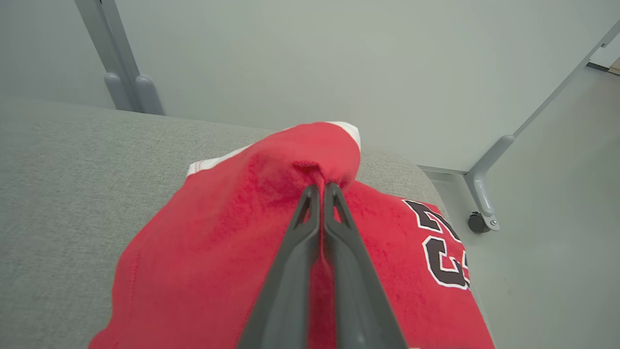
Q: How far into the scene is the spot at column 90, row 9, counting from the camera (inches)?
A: roughly 17.6 in
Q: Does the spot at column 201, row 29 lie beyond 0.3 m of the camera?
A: yes
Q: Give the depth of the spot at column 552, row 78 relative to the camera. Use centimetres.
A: roughly 54.6 cm
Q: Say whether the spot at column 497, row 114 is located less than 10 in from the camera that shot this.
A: no
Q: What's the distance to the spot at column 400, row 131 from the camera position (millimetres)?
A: roughly 670 mm
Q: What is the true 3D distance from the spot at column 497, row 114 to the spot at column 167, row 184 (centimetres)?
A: roughly 74.9 cm
